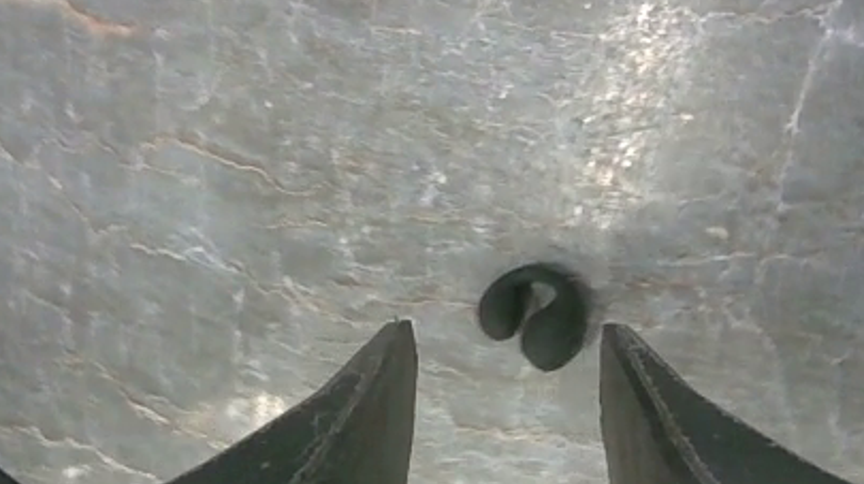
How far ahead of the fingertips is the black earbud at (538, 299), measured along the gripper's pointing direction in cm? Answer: 3.9
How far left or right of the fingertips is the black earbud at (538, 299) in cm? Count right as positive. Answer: 0.7
